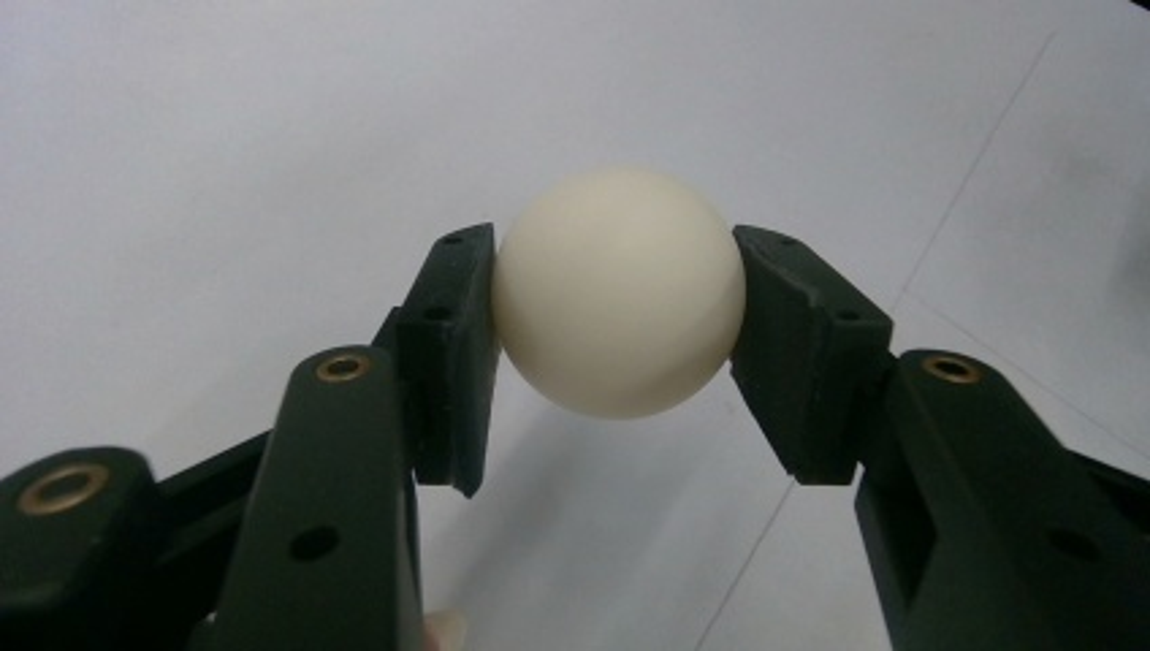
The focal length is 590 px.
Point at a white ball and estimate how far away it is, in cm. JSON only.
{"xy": [619, 288], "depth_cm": 8.5}
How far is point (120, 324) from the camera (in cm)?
14.8
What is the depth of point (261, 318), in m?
0.154
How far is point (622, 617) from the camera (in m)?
0.135
